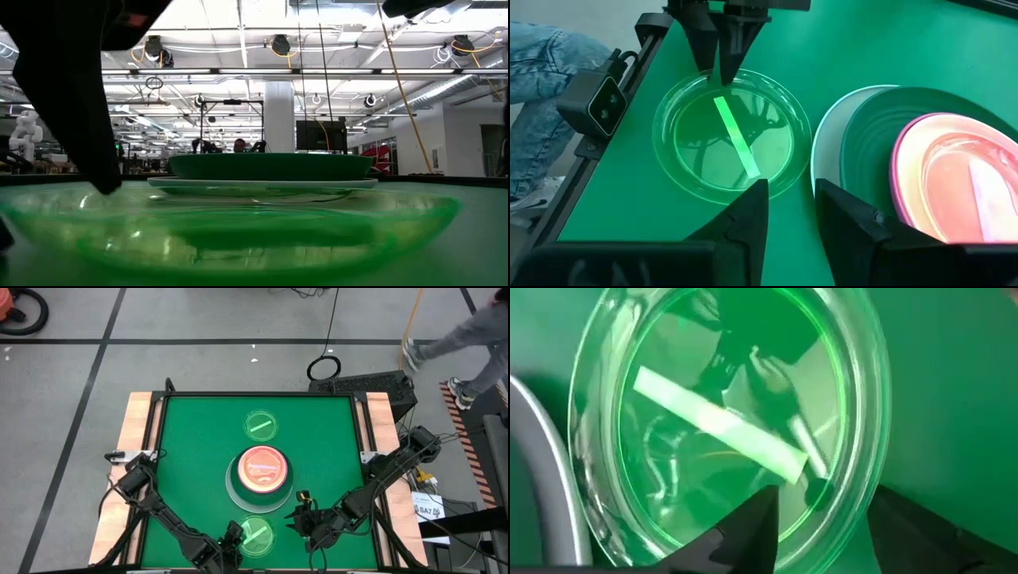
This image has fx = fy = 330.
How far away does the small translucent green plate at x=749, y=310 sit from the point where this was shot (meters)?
0.13
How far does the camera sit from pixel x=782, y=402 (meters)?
0.12
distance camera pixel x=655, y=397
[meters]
0.15
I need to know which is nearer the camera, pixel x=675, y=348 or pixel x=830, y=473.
pixel x=830, y=473
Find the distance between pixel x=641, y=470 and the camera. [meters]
0.16
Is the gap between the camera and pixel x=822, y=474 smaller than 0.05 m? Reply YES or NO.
NO
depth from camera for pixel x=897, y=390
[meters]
0.10
